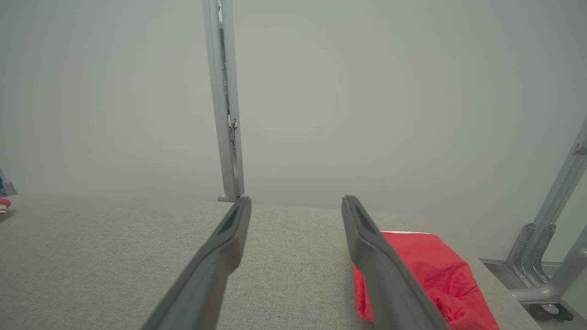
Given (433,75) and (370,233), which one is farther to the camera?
(433,75)

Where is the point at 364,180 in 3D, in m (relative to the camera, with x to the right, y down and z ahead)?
(0.229, -0.008, 0.724)

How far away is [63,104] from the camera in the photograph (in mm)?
720

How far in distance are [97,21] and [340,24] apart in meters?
0.671

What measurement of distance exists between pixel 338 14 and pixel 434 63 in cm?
27.6

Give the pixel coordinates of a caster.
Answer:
(550, 309)

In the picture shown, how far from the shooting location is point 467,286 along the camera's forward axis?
0.259 meters

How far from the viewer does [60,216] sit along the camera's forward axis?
414mm

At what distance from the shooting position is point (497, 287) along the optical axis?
1.024ft

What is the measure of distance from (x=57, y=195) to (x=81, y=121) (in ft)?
1.196

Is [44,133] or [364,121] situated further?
[44,133]

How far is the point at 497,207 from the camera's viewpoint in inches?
27.71

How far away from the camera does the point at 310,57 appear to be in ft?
1.977

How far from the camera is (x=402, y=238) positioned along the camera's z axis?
0.319 m

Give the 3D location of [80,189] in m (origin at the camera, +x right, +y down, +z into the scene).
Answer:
(-0.816, 0.025, 0.854)

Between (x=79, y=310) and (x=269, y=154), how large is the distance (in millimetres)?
563

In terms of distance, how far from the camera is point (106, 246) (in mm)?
334

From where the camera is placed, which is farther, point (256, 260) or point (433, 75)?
point (433, 75)
